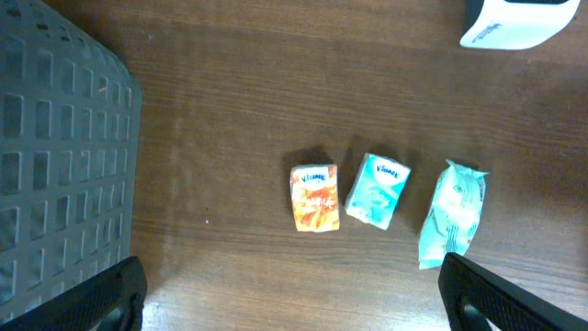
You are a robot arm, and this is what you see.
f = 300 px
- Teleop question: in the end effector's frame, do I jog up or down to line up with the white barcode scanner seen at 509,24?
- up
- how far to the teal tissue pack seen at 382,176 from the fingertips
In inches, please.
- 10.4 in
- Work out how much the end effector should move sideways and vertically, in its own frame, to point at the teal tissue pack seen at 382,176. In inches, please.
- right by 3.9 in, down by 3.4 in
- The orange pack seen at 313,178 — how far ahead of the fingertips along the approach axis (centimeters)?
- 23.2 cm
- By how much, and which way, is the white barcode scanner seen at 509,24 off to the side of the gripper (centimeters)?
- right by 21.8 cm
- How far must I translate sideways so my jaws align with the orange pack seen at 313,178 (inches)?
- right by 0.8 in
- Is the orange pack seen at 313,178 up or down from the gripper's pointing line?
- down
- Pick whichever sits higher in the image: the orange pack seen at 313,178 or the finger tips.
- the orange pack seen at 313,178
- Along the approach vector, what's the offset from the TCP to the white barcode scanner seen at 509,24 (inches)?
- 10.4 in
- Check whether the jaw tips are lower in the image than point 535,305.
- no
